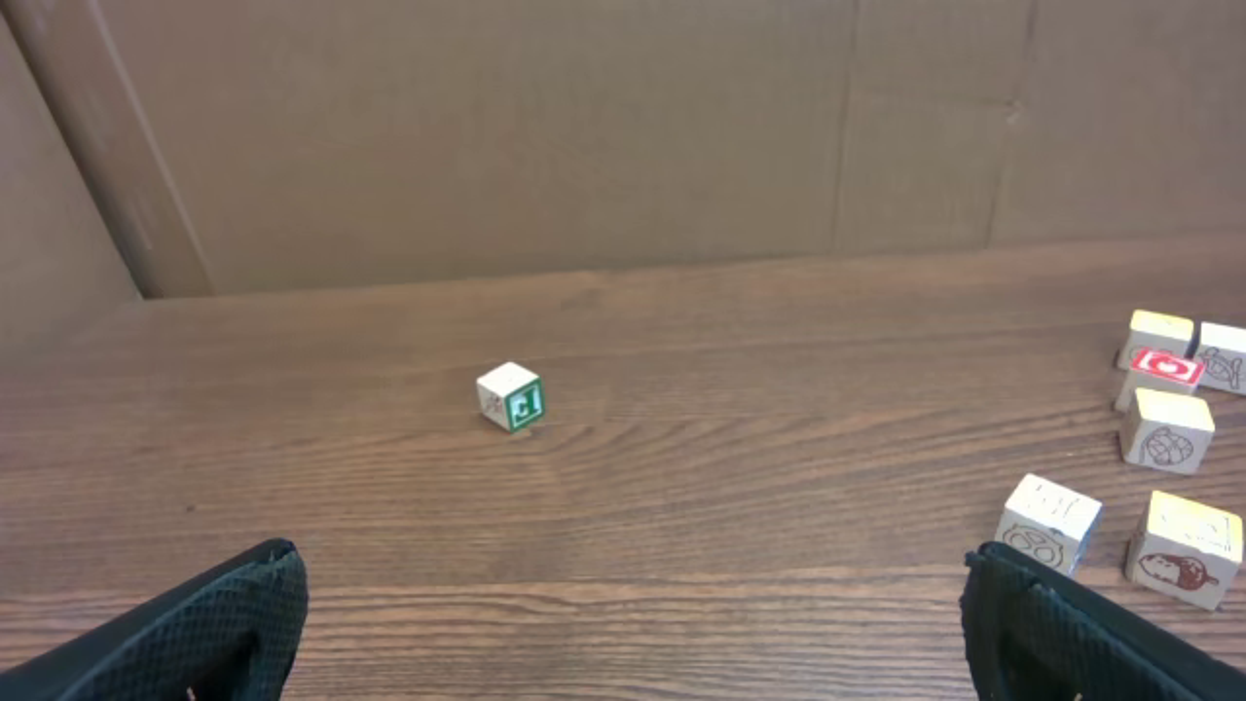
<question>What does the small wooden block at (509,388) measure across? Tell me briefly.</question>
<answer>Approximately 0.040 metres.</answer>
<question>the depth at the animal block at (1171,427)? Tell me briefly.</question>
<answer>0.316 metres, roughly.</answer>
